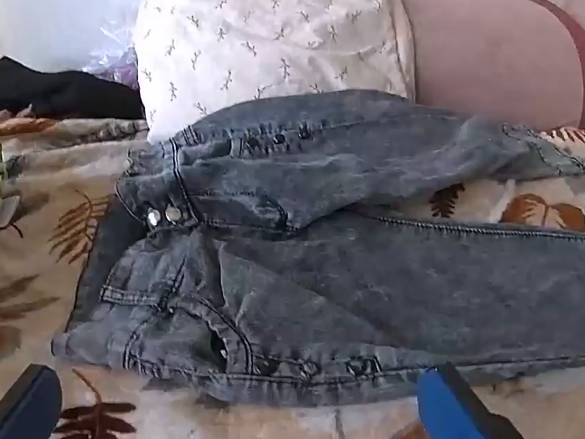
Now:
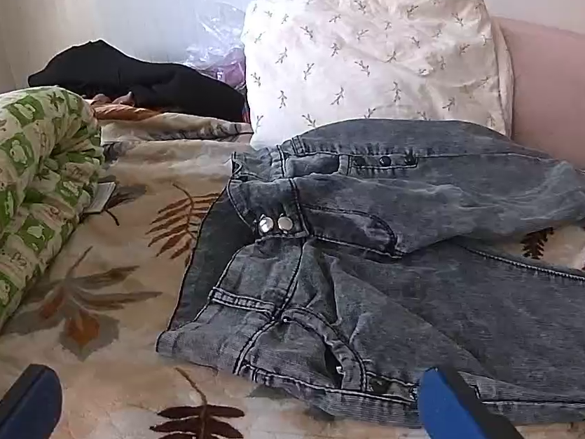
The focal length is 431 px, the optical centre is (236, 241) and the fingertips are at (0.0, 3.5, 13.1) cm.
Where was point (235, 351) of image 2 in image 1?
[121, 346]
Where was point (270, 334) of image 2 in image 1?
[156, 326]
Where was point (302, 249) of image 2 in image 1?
[190, 237]
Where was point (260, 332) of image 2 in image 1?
[145, 324]
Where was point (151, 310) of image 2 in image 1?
[50, 315]
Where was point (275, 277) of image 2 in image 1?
[163, 268]
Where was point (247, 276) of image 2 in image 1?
[136, 271]
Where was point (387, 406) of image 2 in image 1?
[276, 386]
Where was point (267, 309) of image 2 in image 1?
[153, 301]
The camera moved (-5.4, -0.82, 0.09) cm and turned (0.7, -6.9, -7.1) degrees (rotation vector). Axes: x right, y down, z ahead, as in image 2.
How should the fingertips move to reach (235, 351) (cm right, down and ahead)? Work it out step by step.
Match in image 1: (121, 346)
Lens distortion: too large to triangulate
Depth ~ 29.8 cm
Right of the camera ~ -0.1 cm
Down from the camera ~ 7.8 cm
From the fingertips = (right, down, depth) - fingertips = (-0.1, 7.8, 29.8) - (0.0, 3.5, 13.1) = (-0.1, 4.3, 16.7) cm
Would the fingertips close on that exact spot? no
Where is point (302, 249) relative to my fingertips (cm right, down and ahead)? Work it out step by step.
Match in image 1: (190, 237)
Lens distortion: small
With the camera's turn undone = (190, 237) rotated by (-0.7, 6.9, 7.1) degrees = (242, 240)
Disparity in x = 242 - 302 = -60 px
Pixels from centre = 242 - 236 = 6 px
Depth = (focal length * move right - pixels from centre * move ahead) / disparity = (431 * (-5.4) - 6 * 0.09) / (-60) = (-2327.4 - 0.54) / (-60) = -2327.94 / (-60) = 38.8 cm
Right of the camera = (x - centre x) * depth / focal length = (302 - 236) * 38.8 / 431 = 5.9 cm
Down from the camera = (y - centre y) * depth / focal length = (249 - 241) * 38.8 / 431 = 0.7 cm
From the fingertips = (right, down, depth) - fingertips = (5.9, 0.7, 38.8) - (0.0, 3.5, 13.1) = (5.9, -2.8, 25.7) cm
Would the fingertips close on that exact spot? no
